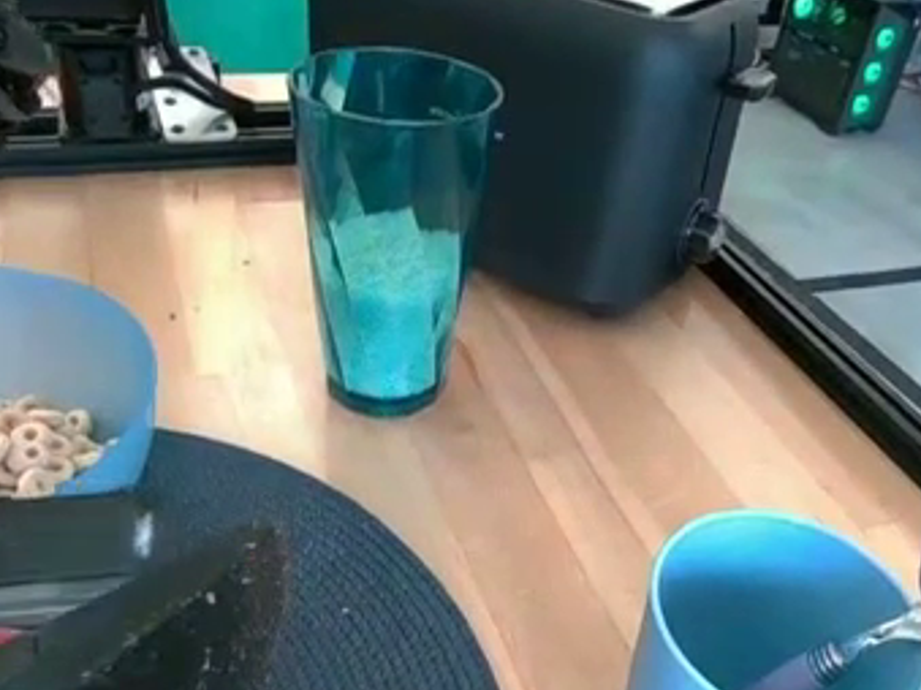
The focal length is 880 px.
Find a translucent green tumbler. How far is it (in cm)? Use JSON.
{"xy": [406, 221], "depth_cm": 37.1}
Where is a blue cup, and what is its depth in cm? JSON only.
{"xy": [767, 588], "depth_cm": 28.0}
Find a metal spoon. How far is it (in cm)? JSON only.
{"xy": [816, 669], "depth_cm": 25.2}
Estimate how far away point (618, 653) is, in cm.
34.7
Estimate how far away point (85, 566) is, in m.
0.159
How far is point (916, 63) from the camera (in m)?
3.317
